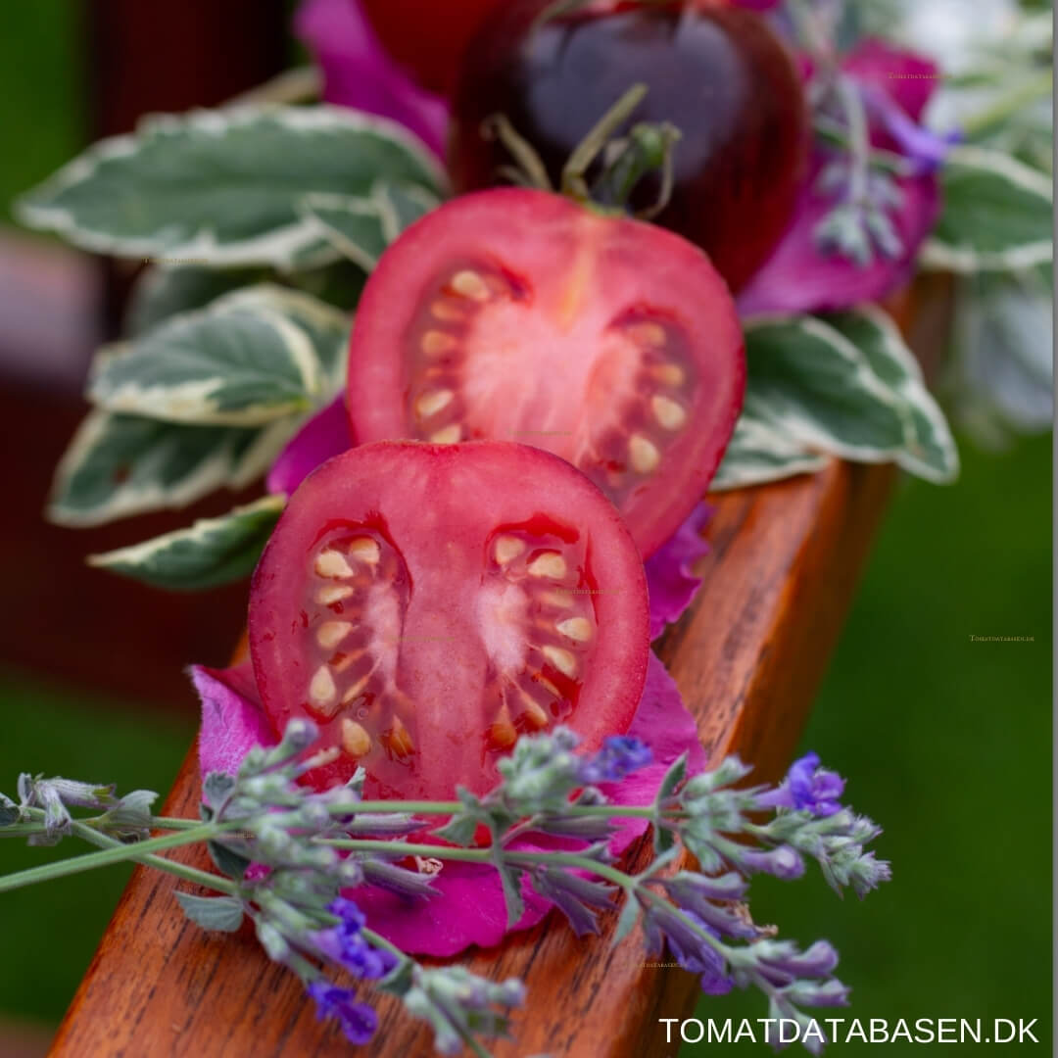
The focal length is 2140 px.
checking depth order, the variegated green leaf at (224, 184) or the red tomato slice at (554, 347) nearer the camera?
red tomato slice
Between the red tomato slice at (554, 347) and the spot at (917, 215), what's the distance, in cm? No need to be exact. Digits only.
11
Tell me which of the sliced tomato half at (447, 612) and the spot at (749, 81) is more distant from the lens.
spot at (749, 81)
